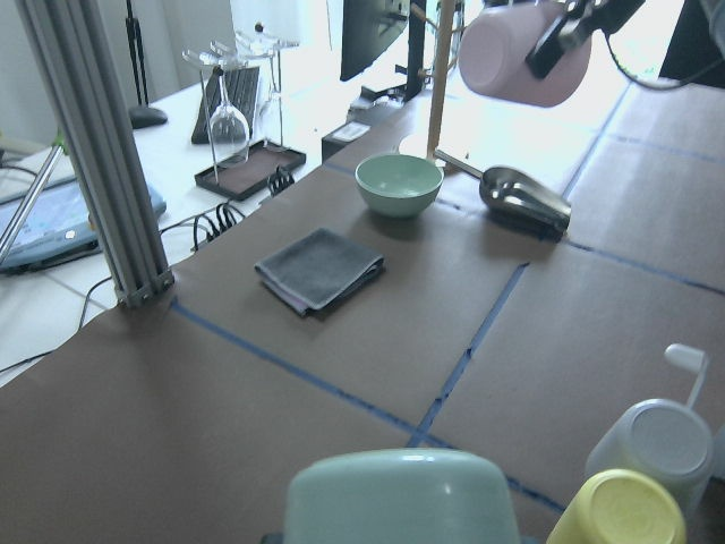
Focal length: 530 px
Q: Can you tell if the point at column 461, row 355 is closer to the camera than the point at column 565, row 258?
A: yes
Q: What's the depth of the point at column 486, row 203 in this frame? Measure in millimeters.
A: 819
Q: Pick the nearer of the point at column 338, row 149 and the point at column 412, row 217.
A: point at column 412, row 217
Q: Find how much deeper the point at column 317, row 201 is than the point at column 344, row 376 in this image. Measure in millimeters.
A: 281
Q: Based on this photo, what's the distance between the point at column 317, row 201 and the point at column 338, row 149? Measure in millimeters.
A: 271
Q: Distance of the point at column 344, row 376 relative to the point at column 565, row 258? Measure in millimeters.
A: 373
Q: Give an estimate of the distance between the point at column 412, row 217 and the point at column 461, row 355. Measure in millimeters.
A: 288
